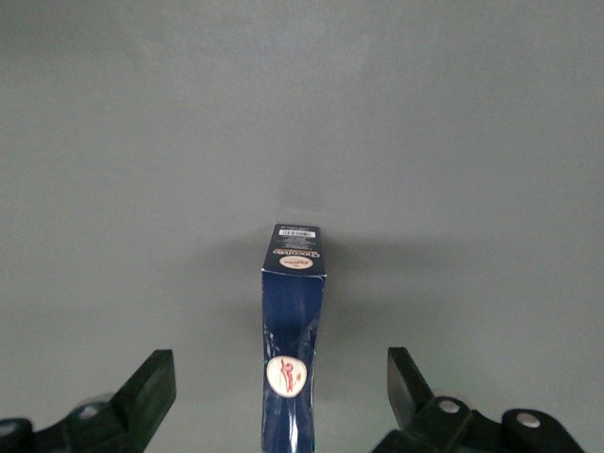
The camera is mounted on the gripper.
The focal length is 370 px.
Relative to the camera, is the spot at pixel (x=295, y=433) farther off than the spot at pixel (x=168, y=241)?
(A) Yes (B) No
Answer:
B
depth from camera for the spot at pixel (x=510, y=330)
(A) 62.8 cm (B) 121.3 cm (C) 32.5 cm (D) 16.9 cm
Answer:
C
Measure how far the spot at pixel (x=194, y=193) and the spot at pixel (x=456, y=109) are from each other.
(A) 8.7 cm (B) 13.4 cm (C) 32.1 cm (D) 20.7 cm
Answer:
D
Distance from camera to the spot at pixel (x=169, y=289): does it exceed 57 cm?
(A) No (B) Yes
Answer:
A
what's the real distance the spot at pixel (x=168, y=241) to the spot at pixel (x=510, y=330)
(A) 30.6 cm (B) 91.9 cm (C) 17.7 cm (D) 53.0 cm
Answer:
A
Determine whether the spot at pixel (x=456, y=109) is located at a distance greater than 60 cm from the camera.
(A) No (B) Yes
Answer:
A
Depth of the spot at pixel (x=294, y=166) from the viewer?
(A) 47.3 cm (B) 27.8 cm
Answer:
B
